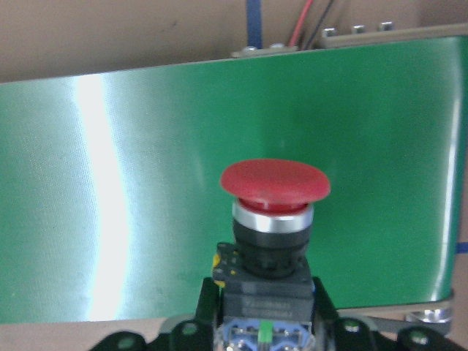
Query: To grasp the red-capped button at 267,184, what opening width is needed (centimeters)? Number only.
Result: 4.1
